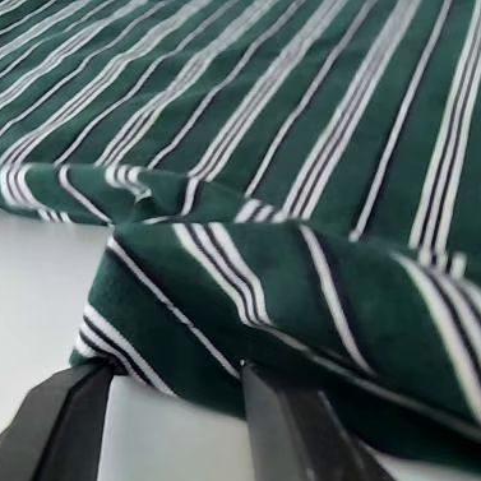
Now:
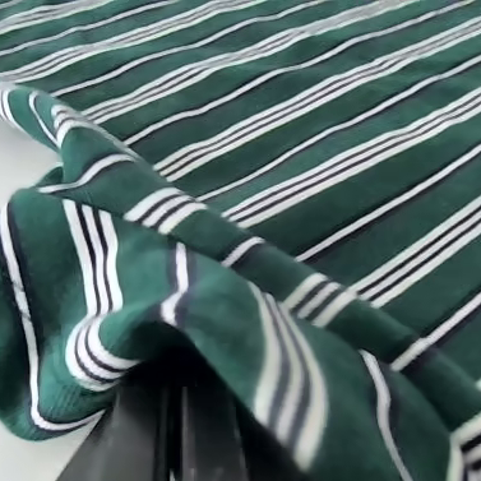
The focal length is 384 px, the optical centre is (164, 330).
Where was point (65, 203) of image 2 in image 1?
moved
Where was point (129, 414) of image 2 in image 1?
moved
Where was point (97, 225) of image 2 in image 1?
moved
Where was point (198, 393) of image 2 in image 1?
moved
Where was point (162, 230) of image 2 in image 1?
moved
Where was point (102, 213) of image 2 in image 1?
moved
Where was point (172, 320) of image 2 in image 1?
moved
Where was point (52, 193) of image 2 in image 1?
moved
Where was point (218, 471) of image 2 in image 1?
on the gripper
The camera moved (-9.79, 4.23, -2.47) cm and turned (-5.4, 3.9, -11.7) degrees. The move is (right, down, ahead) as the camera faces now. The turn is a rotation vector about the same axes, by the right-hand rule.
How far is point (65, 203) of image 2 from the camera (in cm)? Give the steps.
In image 1: it moved, so can't triangulate
Depth ≈ 9.2 cm
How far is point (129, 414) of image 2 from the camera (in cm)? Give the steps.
In image 1: it moved, so can't triangulate
Depth ≈ 6.4 cm
